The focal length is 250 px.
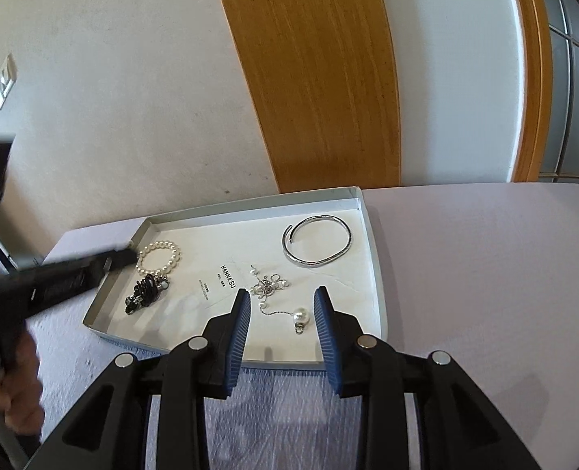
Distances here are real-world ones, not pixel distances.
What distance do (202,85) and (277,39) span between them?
0.110m

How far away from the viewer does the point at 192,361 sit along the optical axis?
0.067m

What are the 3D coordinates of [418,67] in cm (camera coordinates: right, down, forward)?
(14.4, -18.4, 20.4)

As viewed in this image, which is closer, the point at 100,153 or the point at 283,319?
the point at 283,319

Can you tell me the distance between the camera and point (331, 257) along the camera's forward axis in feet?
0.758

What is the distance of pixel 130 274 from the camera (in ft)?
0.917

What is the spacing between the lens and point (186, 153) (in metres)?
0.323

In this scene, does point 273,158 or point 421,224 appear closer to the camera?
point 421,224

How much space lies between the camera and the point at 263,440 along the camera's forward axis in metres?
0.125

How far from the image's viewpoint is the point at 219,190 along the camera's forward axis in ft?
1.189

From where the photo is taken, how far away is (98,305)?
0.221 m

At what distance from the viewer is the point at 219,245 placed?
0.934 ft

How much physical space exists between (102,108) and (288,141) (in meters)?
0.300

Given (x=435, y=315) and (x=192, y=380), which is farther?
(x=435, y=315)

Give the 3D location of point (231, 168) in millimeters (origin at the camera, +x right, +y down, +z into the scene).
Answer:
(-80, -92, 334)

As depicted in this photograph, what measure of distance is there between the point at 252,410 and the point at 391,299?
13.6 cm

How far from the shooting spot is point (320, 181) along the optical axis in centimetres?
31.3

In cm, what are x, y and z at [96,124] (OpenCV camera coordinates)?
(-31.6, -18.2, 29.1)

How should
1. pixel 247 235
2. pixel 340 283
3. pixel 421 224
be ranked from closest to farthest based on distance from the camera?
1. pixel 340 283
2. pixel 421 224
3. pixel 247 235

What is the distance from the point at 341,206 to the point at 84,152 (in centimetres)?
45.5

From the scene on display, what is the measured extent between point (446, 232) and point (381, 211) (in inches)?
3.11

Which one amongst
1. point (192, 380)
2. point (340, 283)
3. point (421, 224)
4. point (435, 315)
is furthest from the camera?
point (421, 224)

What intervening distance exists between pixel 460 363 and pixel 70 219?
77.7cm
